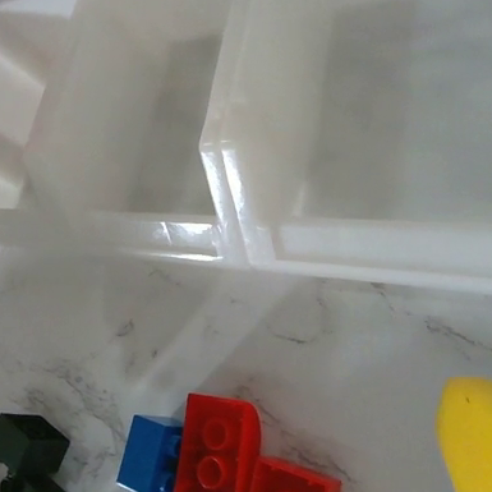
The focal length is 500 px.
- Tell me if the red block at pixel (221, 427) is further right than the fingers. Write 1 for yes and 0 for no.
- 1
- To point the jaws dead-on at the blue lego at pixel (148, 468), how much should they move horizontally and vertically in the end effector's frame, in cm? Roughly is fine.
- left 2 centimetres and down 13 centimetres
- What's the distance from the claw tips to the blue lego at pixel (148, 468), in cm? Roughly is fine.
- 16 centimetres
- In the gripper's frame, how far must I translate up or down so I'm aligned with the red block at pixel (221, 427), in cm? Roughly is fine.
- down 11 centimetres
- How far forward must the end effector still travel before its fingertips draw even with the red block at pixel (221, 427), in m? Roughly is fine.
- 0.10 metres
